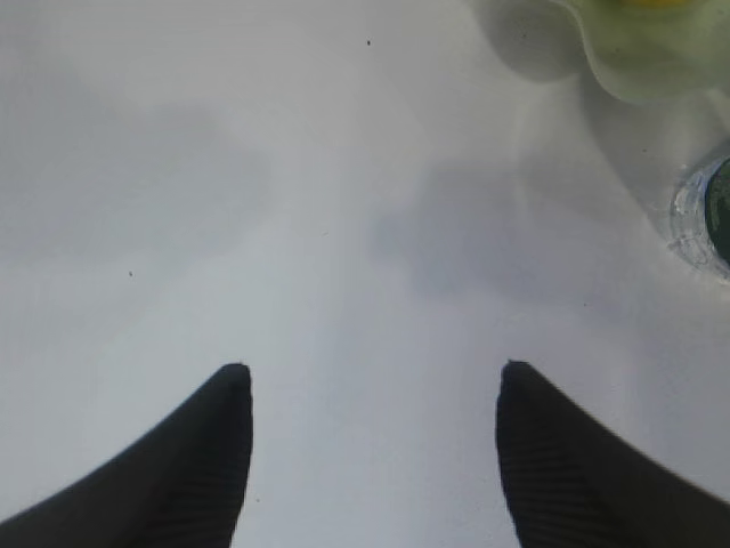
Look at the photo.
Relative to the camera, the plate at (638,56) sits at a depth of 26.4 centimetres.
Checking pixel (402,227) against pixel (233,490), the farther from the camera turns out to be pixel (402,227).
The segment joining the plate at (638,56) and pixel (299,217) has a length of 17.4 centimetres.
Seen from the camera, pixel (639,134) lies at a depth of 26.6 centimetres.
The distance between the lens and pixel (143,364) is 24.3 centimetres.
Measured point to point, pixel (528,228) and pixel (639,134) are 7.0 centimetres apart.
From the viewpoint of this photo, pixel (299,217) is 25.2 centimetres away.
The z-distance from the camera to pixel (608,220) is 26.2 centimetres.
